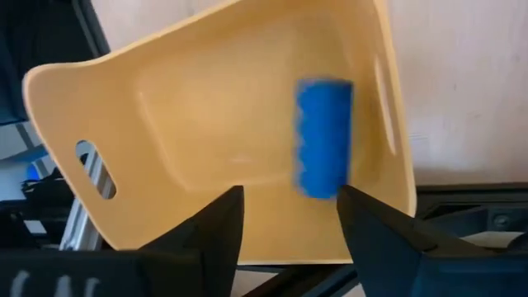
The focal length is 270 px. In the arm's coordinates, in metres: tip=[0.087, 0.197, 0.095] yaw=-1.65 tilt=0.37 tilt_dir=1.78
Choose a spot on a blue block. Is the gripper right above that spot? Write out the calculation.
Blue block: pixel (324, 138)
Going straight down, the gripper lands at: (316, 142)
Gap right in the image ≈ 0.004 m
Gap up in the image ≈ 0.002 m
Image right, in the arm's axes = (cos(yaw), sin(yaw)) = (cos(-1.65), sin(-1.65)) = (-0.079, -0.997)
Image up, in the arm's axes = (-sin(yaw), cos(yaw)) = (0.997, -0.079)
Move = gap right * image right + gap up * image up = 0.004 * (-0.079, -0.997) + 0.002 * (0.997, -0.079) = (0.002, -0.004) m
New position = tip + move = (0.087, 0.197) + (0.002, -0.004) = (0.089, 0.193) m
Length of the move = sqrt(0.002^2 + (-0.004)^2) = 0.004 m
Lined up (within 0.02 m)? 0.004 < 0.02, so yes
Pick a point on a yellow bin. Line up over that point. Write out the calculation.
Yellow bin: pixel (206, 107)
Going straight down, the gripper lands at: (316, 142)
Gap right in the image ≈ -0.093 m
Gap up in the image ≈ 0.001 m
Image right, in the arm's axes = (cos(yaw), sin(yaw)) = (cos(-1.65), sin(-1.65)) = (-0.079, -0.997)
Image up, in the arm's axes = (-sin(yaw), cos(yaw)) = (0.997, -0.079)
Move = gap right * image right + gap up * image up = -0.093 * (-0.079, -0.997) + 0.001 * (0.997, -0.079) = (0.008, 0.093) m
New position = tip + move = (0.087, 0.197) + (0.008, 0.093) = (0.095, 0.290) m
Length of the move = sqrt(0.008^2 + 0.093^2) = 0.093 m
Lined up to begin with (within 0.02 m)? 0.093 >= 0.02, so no
